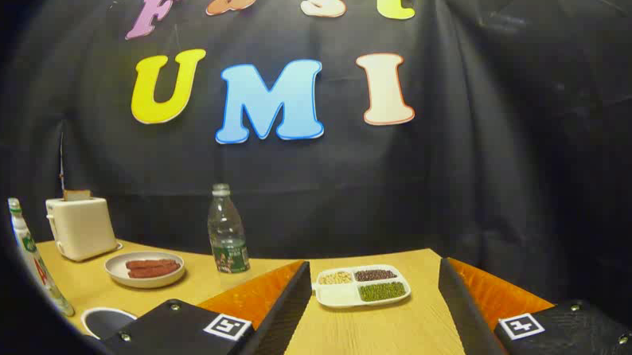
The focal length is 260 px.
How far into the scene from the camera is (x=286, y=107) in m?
0.718

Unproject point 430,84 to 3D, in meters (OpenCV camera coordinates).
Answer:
(0.340, -0.330, 0.700)

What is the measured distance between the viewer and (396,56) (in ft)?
2.342

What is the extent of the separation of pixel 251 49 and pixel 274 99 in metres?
0.223

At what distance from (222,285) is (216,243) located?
0.081 metres

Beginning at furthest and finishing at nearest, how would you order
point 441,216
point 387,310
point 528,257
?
1. point 441,216
2. point 528,257
3. point 387,310

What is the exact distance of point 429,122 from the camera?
0.712 metres

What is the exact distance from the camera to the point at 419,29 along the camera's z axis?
2.356ft

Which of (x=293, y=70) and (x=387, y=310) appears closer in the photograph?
(x=387, y=310)

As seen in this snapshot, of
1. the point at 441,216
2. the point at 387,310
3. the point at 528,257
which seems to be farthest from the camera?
the point at 441,216

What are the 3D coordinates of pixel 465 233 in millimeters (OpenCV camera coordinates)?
(383, 180, 595)

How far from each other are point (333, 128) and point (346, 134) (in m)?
0.040

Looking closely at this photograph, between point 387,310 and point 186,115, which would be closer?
point 387,310

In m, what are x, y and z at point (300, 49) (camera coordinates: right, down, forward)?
(-0.071, -0.445, 0.722)

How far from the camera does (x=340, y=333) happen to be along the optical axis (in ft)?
0.780

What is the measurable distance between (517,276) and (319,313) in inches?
19.86

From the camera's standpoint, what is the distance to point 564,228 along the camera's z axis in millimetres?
365

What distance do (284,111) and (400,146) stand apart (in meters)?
0.351

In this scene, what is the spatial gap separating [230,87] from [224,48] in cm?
17.4

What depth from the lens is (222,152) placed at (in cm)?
72.3

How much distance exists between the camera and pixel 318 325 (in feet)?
0.849

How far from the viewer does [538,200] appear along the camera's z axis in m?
0.436

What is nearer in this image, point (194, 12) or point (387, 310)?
point (387, 310)
